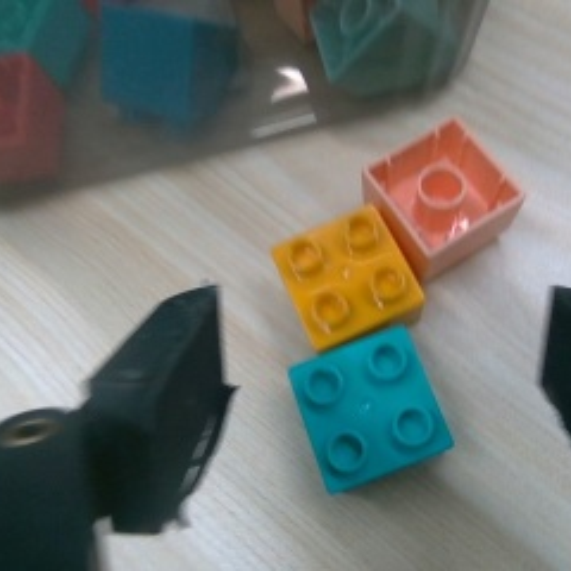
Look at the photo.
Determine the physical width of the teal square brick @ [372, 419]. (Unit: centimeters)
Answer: The teal square brick @ [372, 419]: about 3.1 centimeters.
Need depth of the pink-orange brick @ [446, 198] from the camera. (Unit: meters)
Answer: The camera is 0.144 meters from the pink-orange brick @ [446, 198].
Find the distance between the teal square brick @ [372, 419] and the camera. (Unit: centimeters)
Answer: It's roughly 12.3 centimeters from the lens.
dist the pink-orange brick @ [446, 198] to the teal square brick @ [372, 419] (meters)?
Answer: Roughly 0.064 meters.
